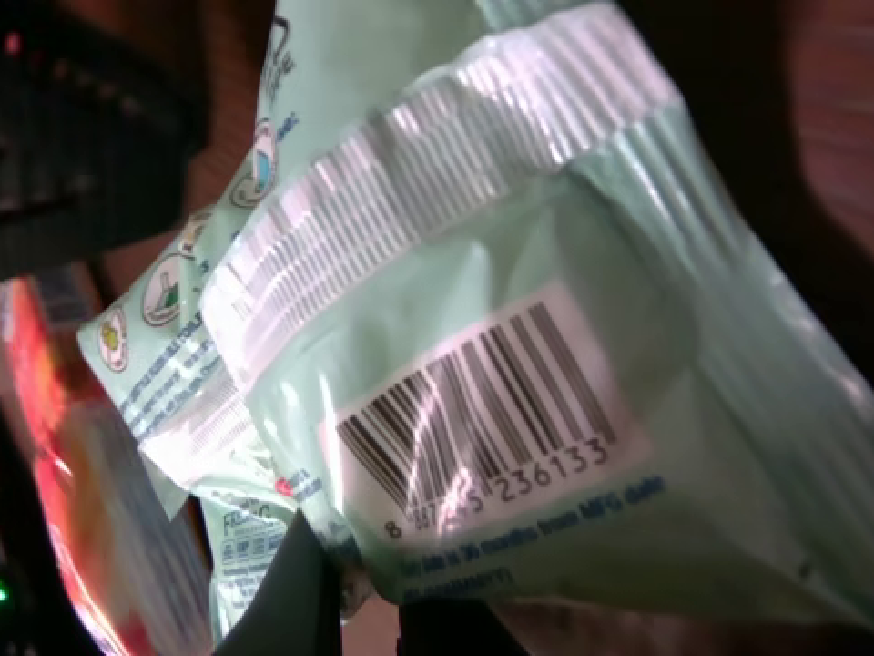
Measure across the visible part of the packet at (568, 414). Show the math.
Physical size ≈ 6.1 cm
Edge pixels: (369, 117), (703, 614)
Apparent size = √((703 − 369)² + (614 − 117)²) = 599 px
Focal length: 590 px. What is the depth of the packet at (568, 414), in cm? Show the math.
Depth = focal length × physical size / apparent size = 590 × 6.1 / 599 = 6.0 cm
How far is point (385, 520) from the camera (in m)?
0.07
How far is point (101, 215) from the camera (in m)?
0.09
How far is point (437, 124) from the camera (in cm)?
6.2
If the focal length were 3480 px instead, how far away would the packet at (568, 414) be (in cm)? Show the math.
Depth = focal length × physical size / apparent size = 3480 × 6.1 / 599 = 35.4 cm
